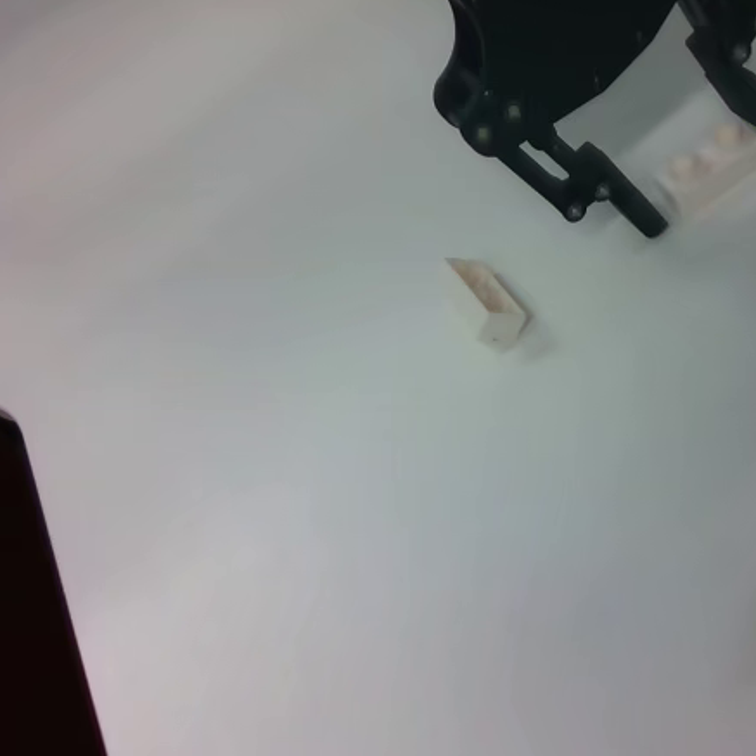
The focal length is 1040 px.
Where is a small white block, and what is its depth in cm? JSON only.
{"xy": [483, 301], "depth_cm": 33.4}
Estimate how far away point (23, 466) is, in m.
0.41
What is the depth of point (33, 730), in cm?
32.9
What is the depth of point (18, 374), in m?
0.43
